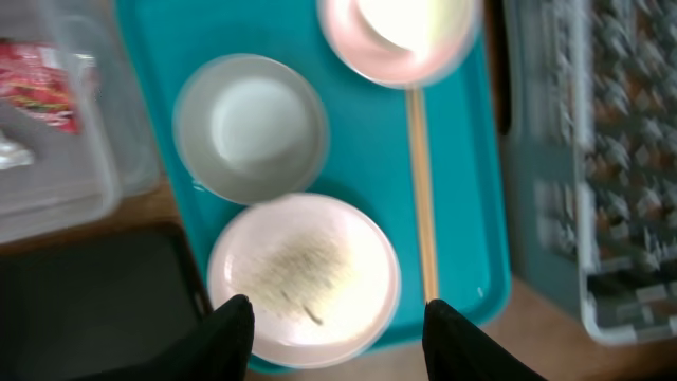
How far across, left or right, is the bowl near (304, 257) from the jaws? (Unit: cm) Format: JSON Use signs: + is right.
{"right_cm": -3.5}

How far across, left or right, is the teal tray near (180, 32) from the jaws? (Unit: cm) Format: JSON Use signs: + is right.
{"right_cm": -14.0}

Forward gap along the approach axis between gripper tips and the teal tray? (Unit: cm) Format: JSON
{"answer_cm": 26.1}

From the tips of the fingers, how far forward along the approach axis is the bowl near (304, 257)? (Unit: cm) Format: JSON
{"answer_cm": 21.0}

